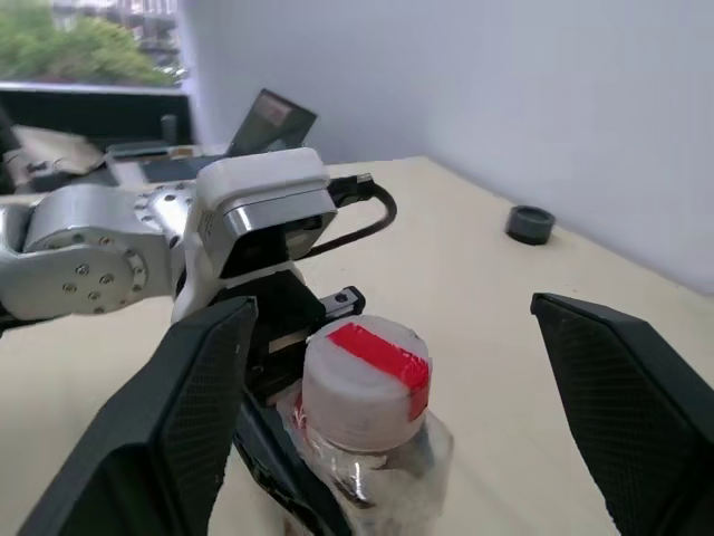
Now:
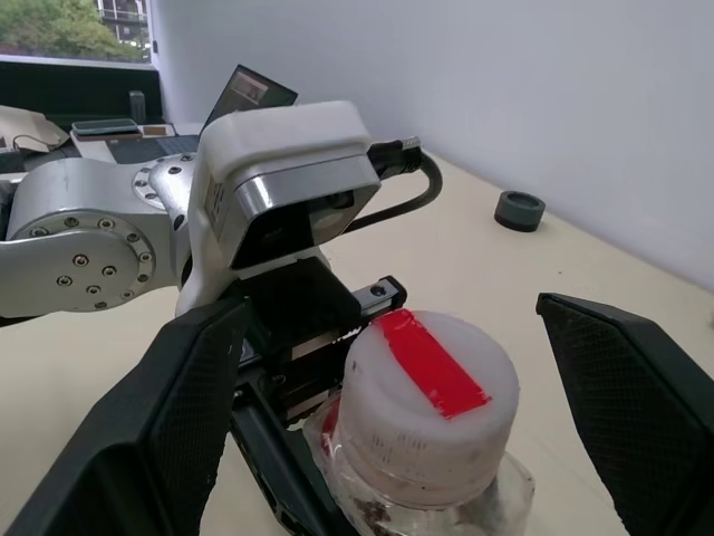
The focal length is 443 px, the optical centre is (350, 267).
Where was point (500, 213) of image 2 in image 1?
[509, 227]
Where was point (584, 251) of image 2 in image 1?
[594, 264]
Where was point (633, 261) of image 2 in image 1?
[646, 274]
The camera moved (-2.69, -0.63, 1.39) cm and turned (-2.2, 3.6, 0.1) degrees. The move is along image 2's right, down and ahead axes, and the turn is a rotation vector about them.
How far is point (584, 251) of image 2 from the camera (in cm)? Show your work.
Same point in image 1: (594, 264)
Lens distortion: small
Corrected for the turn = (594, 264) rotated by (2.2, -3.6, -0.1) degrees = (559, 247)
Parallax in x = 559 - 584 = -25 px
Pixels from centre = 559 - 350 = 209 px
Depth = (focal length * move right - pixels from centre * move ahead) / parallax = (443 * (-2.69) - 209 * 1.39) / (-25) = (-1191.67 - 290.51) / (-25) = -1482.18 / (-25) = 59.3 cm
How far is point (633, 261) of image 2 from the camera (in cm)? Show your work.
Same point in image 1: (646, 274)
Lens distortion: small
Corrected for the turn = (646, 274) rotated by (2.2, -3.6, -0.1) degrees = (607, 257)
Parallax in x = 607 - 633 = -26 px
Pixels from centre = 607 - 350 = 257 px
Depth = (focal length * move right - pixels from centre * move ahead) / parallax = (443 * (-2.69) - 257 * 1.39) / (-26) = (-1191.67 - 357.23) / (-26) = -1548.9 / (-26) = 59.6 cm
